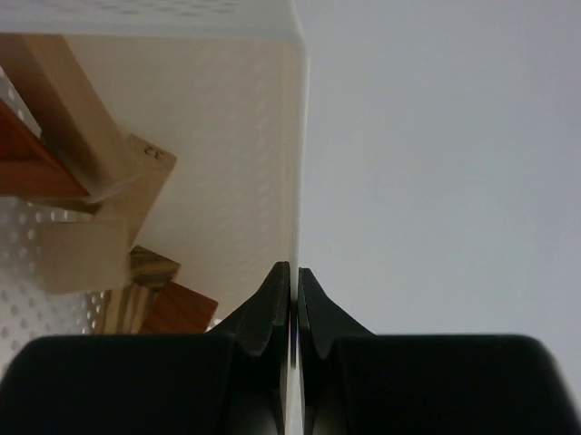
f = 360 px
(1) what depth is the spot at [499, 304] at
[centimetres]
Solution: 67.9 cm
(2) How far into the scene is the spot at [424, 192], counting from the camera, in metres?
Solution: 0.667 m
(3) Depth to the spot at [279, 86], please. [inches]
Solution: 7.1 in
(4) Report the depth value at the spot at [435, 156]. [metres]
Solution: 0.654 m
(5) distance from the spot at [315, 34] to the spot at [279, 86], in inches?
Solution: 20.9 in
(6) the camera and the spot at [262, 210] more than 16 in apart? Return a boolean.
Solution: false
